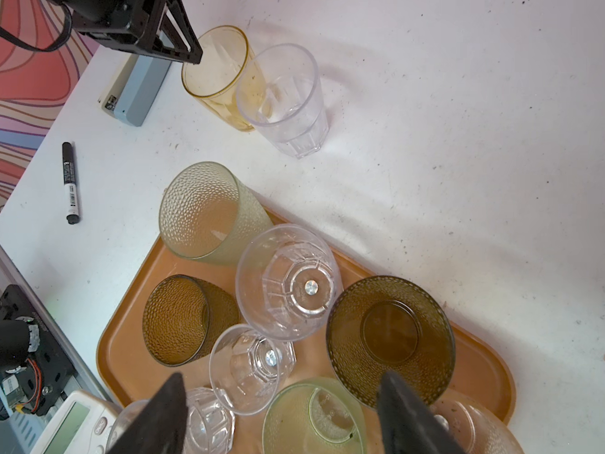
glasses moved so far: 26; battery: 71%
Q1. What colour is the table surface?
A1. White.

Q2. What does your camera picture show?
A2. It shows an assortment of tinted and clear glasses, most of them gathered on a tray on a table, with robot gripper parts at the edges.

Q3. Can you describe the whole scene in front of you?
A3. I'm looking down at a white table with a tray full of drinking glasses in clear, green, amber and brown tints. Two more glasses stand off the tray near the top, next to part of another gripper, and a marker lies on the left side. Dark fingers, probably my own gripper's, reach in from the bottom edge, and some electronics are visible at the lower left.

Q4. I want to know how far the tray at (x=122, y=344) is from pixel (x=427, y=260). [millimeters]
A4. 367 millimeters

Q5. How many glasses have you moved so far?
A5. 26 glasses.

